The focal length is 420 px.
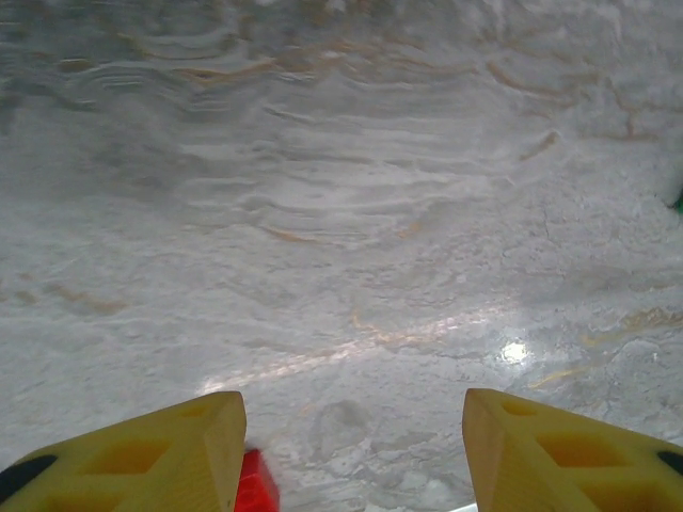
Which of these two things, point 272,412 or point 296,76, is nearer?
point 296,76

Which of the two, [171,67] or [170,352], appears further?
[170,352]

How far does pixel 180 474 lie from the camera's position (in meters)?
0.06

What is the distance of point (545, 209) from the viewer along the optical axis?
0.730ft

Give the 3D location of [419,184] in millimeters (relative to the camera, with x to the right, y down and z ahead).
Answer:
(37, -36, 210)

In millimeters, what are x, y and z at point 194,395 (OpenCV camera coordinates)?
(-77, 70, 211)

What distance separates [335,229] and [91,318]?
0.406ft

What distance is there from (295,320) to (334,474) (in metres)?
0.09

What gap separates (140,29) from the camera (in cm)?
17.9

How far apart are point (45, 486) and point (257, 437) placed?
0.579 ft

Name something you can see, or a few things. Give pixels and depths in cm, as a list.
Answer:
- table (351, 213): 20.7 cm

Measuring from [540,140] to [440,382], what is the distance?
0.14 metres

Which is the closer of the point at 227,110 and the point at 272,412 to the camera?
the point at 227,110

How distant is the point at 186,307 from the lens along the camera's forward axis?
203 millimetres

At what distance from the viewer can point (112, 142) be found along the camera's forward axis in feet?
0.61

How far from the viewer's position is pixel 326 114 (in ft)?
0.65

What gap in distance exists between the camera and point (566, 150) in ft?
0.72

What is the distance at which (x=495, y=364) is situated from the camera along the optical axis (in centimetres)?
23.4
